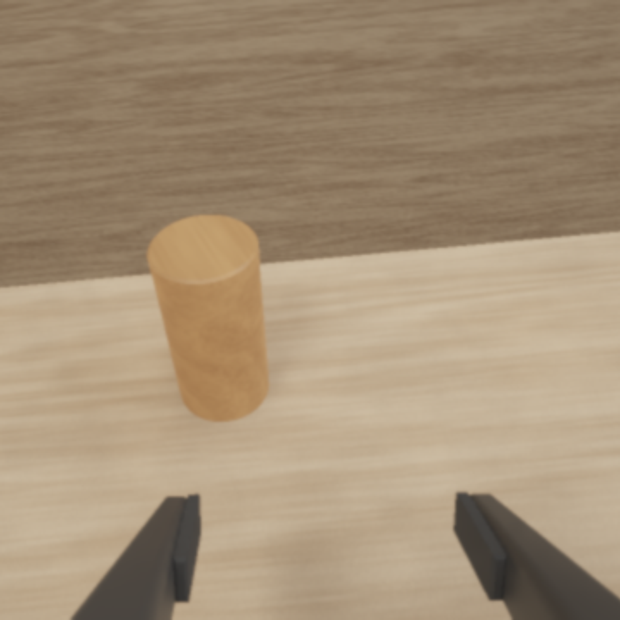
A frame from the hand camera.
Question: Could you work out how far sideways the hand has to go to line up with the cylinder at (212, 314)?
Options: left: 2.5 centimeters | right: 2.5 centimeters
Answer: left: 2.5 centimeters

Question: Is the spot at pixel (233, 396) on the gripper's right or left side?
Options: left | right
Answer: left

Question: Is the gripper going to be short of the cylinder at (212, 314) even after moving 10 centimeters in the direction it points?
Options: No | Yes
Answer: No

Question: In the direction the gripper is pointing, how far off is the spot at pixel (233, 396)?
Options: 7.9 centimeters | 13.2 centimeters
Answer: 7.9 centimeters

